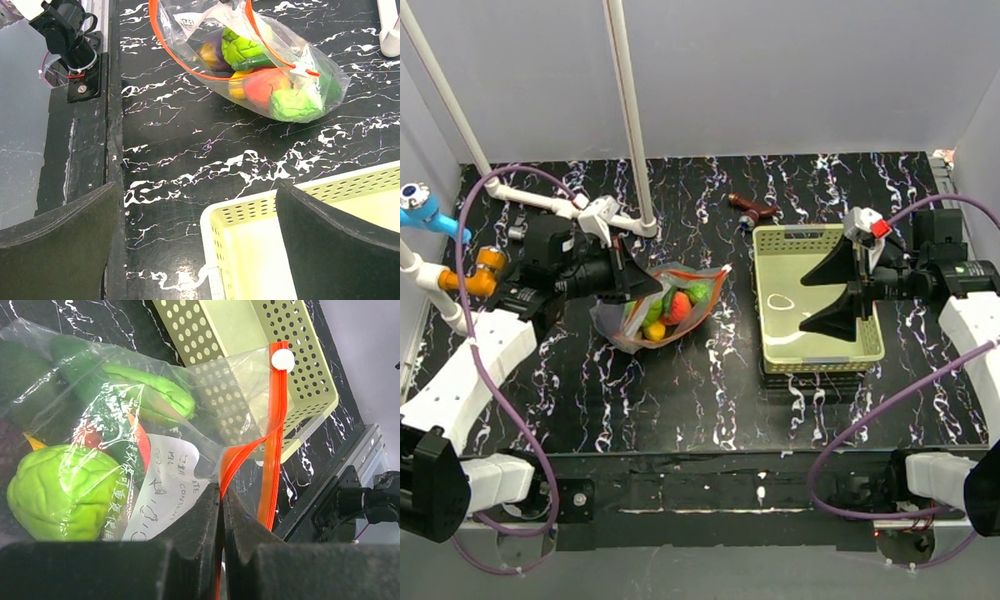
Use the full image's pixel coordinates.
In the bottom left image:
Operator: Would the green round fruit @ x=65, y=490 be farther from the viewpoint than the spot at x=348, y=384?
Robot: No
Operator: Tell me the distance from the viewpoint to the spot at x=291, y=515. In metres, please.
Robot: 0.493 m
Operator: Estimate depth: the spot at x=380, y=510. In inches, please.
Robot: 18.7 in
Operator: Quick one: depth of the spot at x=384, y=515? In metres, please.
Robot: 0.474 m
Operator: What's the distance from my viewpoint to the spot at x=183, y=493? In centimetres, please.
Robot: 15.6 cm
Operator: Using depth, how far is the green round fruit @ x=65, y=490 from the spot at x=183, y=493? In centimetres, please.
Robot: 8.0 cm
